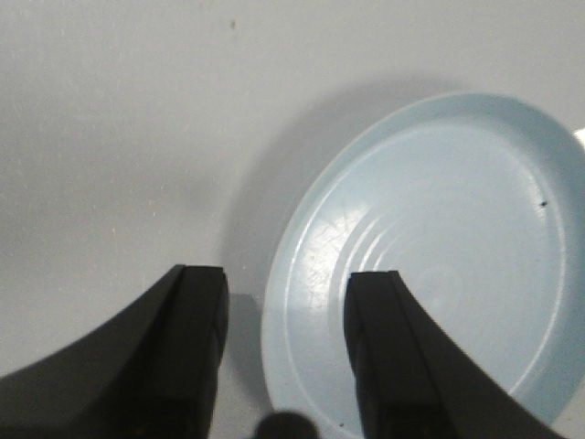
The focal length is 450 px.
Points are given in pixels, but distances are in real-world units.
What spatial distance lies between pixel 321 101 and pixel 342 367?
0.390ft

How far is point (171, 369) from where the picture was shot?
77 mm

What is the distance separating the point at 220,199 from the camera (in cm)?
18.1

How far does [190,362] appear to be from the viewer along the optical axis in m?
0.078

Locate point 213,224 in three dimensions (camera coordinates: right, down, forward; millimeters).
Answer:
(-32, 10, 182)

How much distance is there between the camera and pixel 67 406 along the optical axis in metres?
0.061

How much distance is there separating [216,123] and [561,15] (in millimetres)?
177

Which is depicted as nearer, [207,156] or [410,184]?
[207,156]

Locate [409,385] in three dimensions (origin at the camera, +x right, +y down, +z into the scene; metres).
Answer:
(0.019, 0.031, 0.074)

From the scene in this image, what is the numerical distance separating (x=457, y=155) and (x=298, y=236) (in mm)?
85

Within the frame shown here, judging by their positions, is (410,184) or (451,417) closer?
(451,417)

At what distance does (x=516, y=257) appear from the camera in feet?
0.751

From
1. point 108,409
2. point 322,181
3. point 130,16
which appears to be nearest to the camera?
point 108,409

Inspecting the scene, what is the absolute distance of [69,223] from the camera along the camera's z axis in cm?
16.6

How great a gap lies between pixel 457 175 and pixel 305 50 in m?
0.092

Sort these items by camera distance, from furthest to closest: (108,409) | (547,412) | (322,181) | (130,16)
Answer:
(547,412) → (322,181) → (130,16) → (108,409)

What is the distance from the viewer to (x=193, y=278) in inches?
4.27

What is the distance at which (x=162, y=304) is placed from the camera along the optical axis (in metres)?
0.093

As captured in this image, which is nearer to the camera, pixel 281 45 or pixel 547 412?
pixel 281 45

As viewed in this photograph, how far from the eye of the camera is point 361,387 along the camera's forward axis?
8.7 centimetres

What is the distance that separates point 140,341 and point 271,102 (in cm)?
12.3

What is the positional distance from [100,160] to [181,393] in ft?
0.386

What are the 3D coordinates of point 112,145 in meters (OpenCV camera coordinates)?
(-0.067, -0.020, 0.167)
